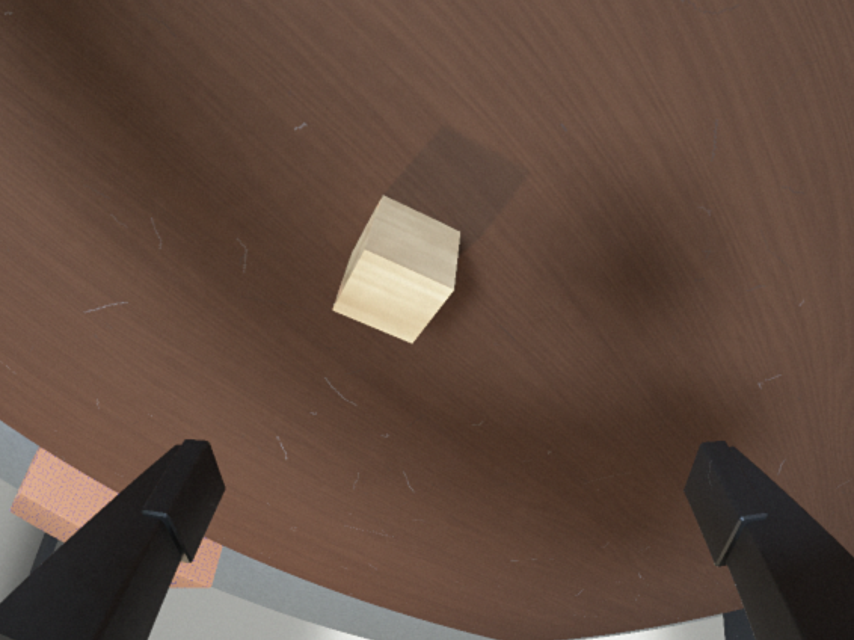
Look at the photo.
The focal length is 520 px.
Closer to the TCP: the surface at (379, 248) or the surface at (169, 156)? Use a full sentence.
Between the surface at (379, 248) and the surface at (169, 156), my fingertips are closest to the surface at (379, 248).

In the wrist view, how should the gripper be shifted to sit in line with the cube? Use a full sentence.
The planar move that aligns the end effector with the cube is 1.6 cm left and 2.3 cm up.

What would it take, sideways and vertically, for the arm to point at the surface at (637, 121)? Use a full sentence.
You point straight at the surface at (637, 121) after moving 4.9 cm right and 6.6 cm up.

